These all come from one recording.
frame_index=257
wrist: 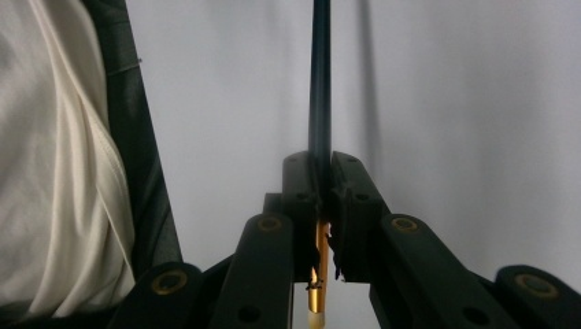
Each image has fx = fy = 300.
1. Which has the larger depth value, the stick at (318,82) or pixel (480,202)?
pixel (480,202)
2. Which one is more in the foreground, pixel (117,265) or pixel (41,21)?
pixel (41,21)
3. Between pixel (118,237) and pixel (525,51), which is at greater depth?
pixel (118,237)
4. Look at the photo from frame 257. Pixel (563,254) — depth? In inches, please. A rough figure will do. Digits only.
6
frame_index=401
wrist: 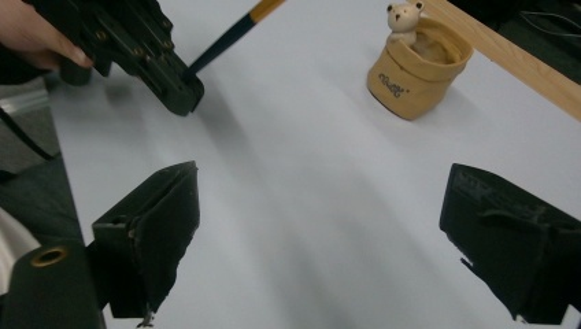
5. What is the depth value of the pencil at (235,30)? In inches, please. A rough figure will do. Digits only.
6
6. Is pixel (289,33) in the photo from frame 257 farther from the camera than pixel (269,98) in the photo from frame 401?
no
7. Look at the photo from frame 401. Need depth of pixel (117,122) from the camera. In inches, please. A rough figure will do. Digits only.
12
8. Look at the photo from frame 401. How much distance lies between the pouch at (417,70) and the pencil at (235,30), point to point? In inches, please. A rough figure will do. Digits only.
7
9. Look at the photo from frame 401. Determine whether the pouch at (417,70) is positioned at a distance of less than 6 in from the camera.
no
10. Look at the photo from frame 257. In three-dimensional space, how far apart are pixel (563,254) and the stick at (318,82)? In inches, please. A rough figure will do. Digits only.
7
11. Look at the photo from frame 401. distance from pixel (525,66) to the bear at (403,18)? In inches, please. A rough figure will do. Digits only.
11
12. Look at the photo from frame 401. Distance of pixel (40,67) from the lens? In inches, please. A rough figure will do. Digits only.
10
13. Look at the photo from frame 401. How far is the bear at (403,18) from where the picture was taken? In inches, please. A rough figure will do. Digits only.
10
